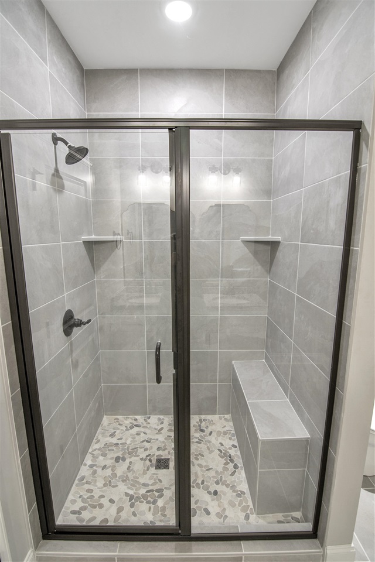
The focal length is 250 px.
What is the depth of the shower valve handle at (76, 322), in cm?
152.9
